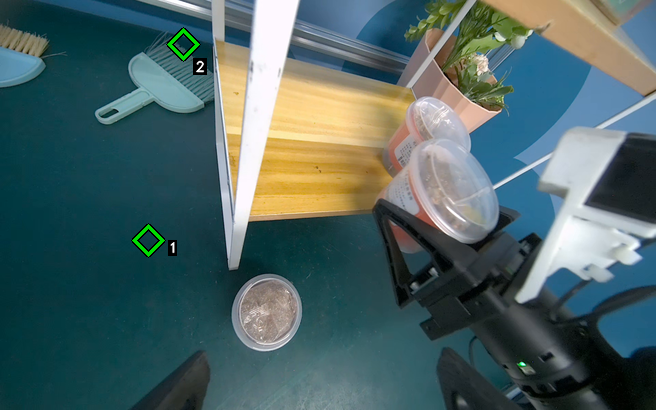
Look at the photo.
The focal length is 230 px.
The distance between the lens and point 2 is 42 centimetres.
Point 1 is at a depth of 29 centimetres.
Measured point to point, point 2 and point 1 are 35 centimetres apart.
